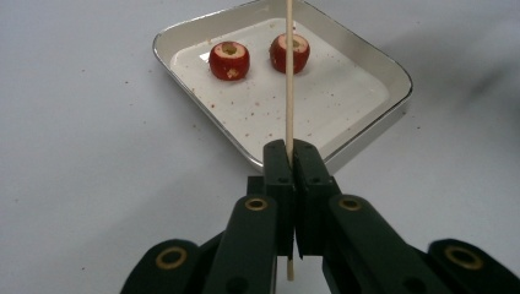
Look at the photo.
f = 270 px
[request] Does a 0.07 m opening suffice to grasp the small cored fruit at (229, 53) across its width? (yes/no)
[reply] yes
[request] how far the small cored fruit at (229, 53) from the tray at (352, 85)
[reply] 0.098 m
